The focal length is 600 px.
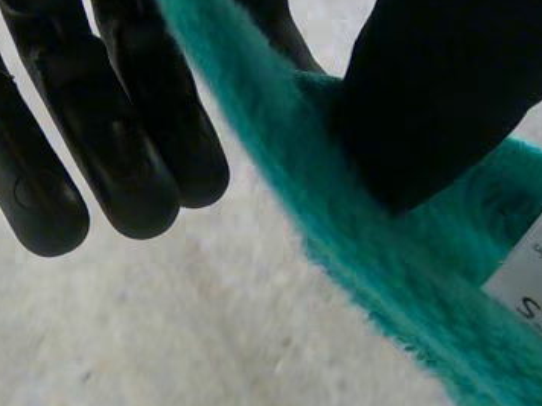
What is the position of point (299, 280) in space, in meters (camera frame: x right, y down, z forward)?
(0.032, 0.091, 0.698)

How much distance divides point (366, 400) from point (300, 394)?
0.077 meters

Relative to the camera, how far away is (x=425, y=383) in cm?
69.3

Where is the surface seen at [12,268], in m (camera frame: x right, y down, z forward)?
(-0.272, 0.069, 0.603)

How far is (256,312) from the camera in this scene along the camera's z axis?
26.26 inches

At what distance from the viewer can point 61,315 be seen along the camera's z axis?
600mm

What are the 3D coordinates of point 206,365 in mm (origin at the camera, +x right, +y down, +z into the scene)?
(-69, 174, 626)

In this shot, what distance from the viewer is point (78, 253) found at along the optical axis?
24.84 inches

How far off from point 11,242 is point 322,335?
358mm

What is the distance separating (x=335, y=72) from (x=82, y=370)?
507 mm

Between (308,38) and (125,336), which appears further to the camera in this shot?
(308,38)

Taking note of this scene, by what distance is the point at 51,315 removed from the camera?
597mm

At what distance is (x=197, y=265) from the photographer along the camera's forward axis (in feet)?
2.188

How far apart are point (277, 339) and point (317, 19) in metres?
0.458

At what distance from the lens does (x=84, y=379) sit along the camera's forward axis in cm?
58.3

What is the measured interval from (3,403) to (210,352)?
0.709 ft

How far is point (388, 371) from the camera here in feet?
2.252

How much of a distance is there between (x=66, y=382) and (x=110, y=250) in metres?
0.149

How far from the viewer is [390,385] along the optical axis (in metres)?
0.681
